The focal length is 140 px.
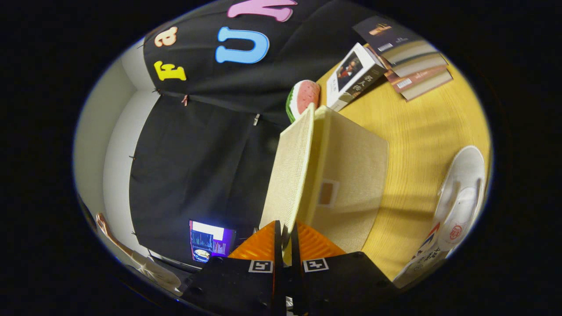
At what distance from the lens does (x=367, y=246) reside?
203 mm

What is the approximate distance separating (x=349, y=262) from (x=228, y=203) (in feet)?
3.814

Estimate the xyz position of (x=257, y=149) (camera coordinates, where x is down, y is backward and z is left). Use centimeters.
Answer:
(-13.2, -113.6, 22.8)

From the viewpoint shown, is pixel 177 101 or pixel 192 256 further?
pixel 177 101

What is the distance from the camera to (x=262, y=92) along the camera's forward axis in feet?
2.897

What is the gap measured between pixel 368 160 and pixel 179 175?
1.281m

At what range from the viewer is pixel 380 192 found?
21.1 cm

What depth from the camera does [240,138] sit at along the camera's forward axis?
1.107 meters

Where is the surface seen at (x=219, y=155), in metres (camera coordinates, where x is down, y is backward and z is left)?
(-0.078, -1.065, 0.528)

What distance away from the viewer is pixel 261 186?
112.4 centimetres

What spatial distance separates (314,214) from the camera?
160 millimetres

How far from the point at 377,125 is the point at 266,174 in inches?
38.00

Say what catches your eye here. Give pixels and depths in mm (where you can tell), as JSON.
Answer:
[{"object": "watermelon-slice toy", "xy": [303, 97], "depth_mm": 512}, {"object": "white book", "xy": [353, 77], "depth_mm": 261}, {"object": "lit screen", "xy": [210, 241], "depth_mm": 833}, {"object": "yellow wooden table", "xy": [421, 131]}, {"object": "beige woven storage box", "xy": [355, 175], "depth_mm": 185}, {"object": "white shoe", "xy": [461, 197]}]

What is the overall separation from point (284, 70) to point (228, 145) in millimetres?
768

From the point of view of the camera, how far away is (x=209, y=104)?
103.6cm

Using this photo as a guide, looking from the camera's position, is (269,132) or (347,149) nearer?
(347,149)

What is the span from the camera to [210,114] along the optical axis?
3.419 ft

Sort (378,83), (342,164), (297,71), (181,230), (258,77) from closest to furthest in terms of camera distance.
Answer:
(342,164) → (378,83) → (297,71) → (258,77) → (181,230)
